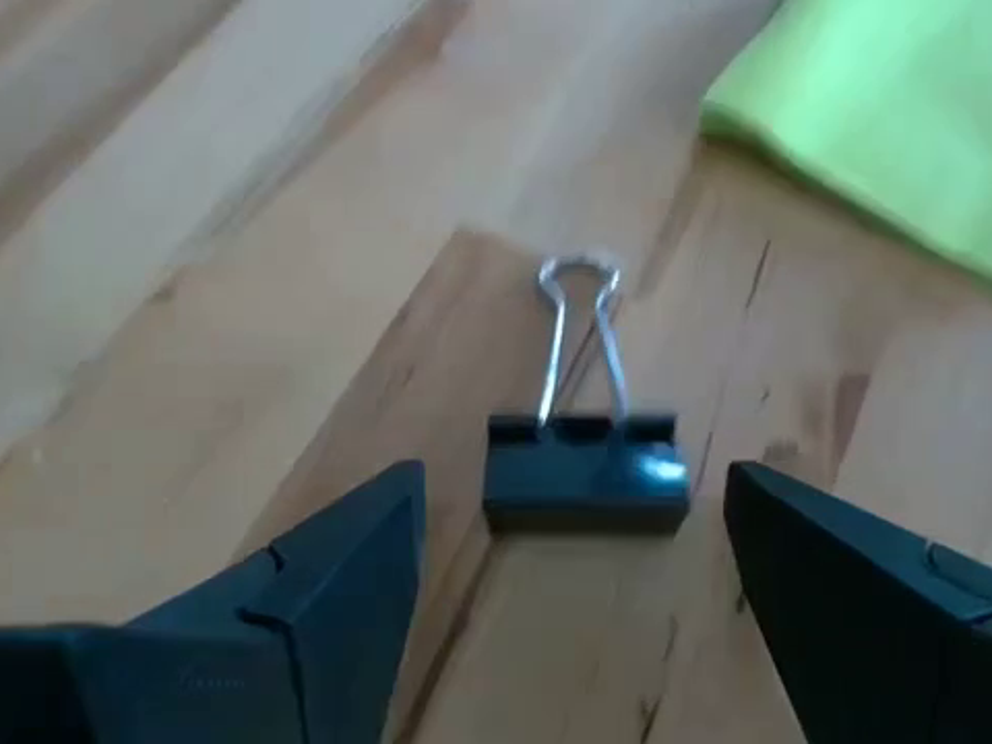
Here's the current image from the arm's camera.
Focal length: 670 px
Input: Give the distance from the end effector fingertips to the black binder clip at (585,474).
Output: around 0.1 in
